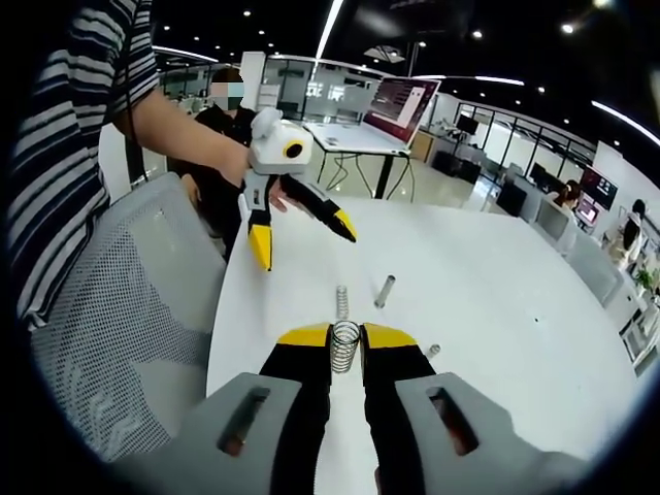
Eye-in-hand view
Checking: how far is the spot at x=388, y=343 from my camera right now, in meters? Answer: 0.09m
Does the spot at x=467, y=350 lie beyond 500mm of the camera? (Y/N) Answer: N
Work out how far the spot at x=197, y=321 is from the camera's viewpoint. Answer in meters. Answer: 0.23m
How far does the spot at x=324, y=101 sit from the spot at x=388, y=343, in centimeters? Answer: 571cm
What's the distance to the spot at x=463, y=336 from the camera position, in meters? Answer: 0.29m
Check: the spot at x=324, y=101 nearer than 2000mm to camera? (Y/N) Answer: N
